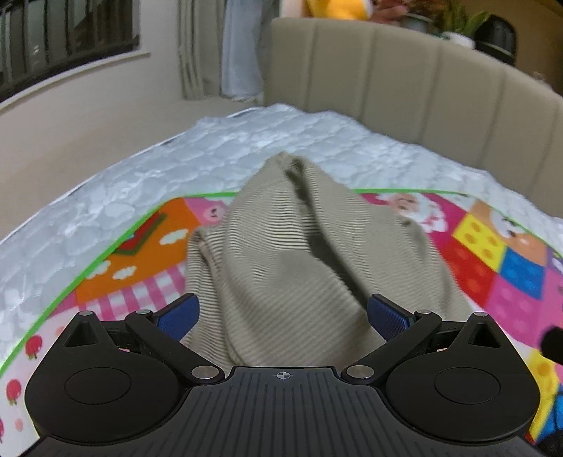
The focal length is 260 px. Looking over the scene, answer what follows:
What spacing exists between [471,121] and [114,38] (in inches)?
60.27

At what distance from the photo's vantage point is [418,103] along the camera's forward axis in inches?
22.00

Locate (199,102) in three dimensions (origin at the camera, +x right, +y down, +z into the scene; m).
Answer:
(-0.457, -0.718, 1.277)

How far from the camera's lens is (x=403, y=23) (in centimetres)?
56.2

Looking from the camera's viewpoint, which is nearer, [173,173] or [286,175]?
[286,175]

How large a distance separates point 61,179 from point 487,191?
1292 mm

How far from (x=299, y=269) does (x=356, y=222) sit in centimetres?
12.4

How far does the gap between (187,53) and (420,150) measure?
1281 mm

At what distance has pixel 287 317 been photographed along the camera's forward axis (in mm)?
165

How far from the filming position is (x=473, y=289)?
0.862 ft

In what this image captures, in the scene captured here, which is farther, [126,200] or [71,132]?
[71,132]

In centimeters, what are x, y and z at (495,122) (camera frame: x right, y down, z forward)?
(53.3, -27.6, 45.3)

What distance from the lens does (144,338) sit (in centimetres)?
6.9

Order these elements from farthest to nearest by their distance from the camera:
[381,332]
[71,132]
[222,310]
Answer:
1. [71,132]
2. [222,310]
3. [381,332]

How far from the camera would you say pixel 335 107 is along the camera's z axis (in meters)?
0.70

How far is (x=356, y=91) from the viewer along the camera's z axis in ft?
2.10

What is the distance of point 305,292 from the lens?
0.539 ft
